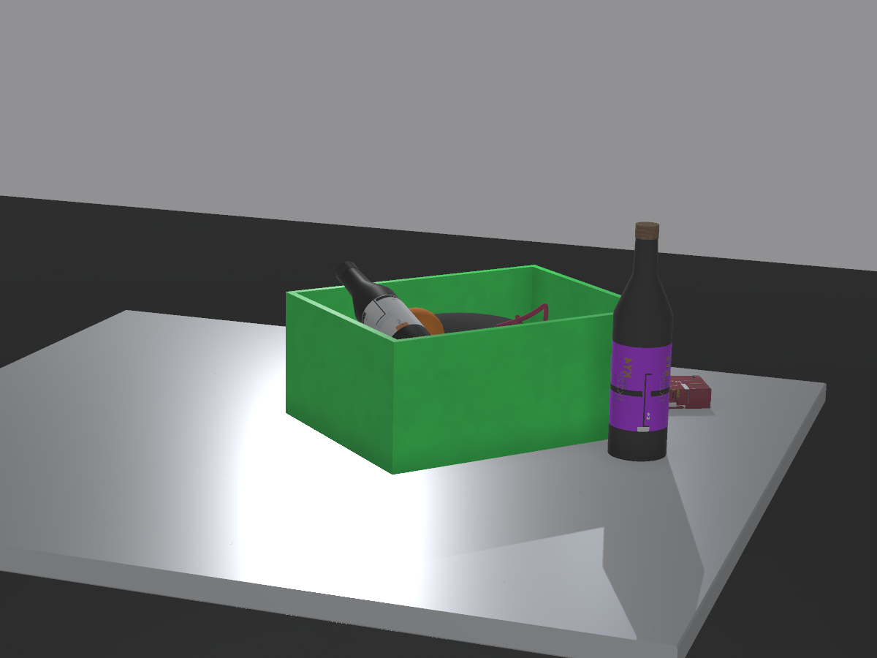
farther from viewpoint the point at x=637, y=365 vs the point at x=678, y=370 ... point at x=678, y=370
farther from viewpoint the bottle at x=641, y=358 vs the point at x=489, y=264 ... point at x=489, y=264
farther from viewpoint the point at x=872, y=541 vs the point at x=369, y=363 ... point at x=872, y=541
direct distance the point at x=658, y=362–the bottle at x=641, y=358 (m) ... 0.02
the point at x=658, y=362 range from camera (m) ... 2.49
